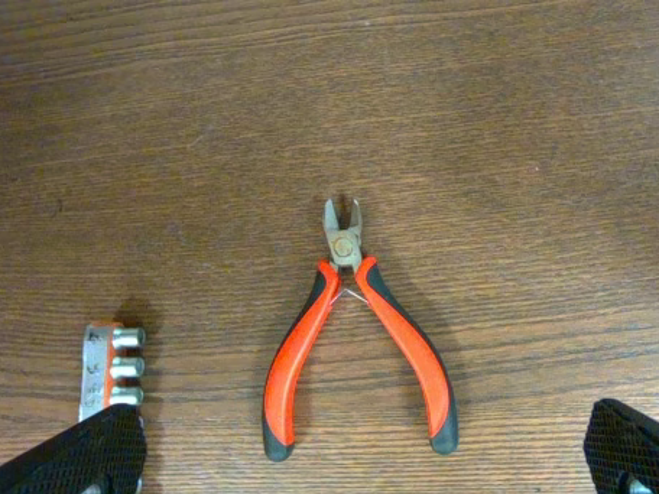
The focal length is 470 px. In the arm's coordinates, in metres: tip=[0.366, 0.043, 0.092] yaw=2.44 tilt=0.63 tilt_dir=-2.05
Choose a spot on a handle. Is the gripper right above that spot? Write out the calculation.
Handle: at (416, 347)
Spot straight below the gripper: (404, 382)
Gap right in the picture ≈ 0.006 m
Gap up in the picture ≈ 0.014 m
Picture right, in the arm's axes = (cos(yaw), sin(yaw)) = (cos(2.44), sin(2.44)) = (-0.764, 0.645)
Picture up, in the arm's axes = (-sin(yaw), cos(yaw)) = (-0.645, -0.764)
Move = gap right * picture right + gap up * picture up = 0.006 * (-0.764, 0.645) + 0.014 * (-0.645, -0.764) = (-0.014, -0.007) m
Target = tip + move = (0.366, 0.043) + (-0.014, -0.007) = (0.352, 0.036) m
Distance to move = sqrt((-0.014)^2 + (-0.007)^2) = 0.016 m
Lined up (within 0.02 m)? 0.016 < 0.02, so yes
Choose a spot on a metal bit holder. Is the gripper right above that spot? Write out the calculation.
Metal bit holder: at (112, 348)
Spot straight below the gripper: (404, 382)
Gap right in the picture ≈ -0.122 m
Gap up in the picture ≈ 0.012 m
Picture right, in the arm's axes = (cos(yaw), sin(yaw)) = (cos(2.44), sin(2.44)) = (-0.764, 0.645)
Picture up, in the arm's axes = (-sin(yaw), cos(yaw)) = (-0.645, -0.764)
Move = gap right * picture right + gap up * picture up = -0.122 * (-0.764, 0.645) + 0.012 * (-0.645, -0.764) = (0.085, -0.088) m
Target = tip + move = (0.366, 0.043) + (0.085, -0.088) = (0.451, -0.045) m
Distance to move = sqrt(0.085^2 + (-0.088)^2) = 0.122 m
Lined up (within 0.02 m)? 0.122 >= 0.02, so no
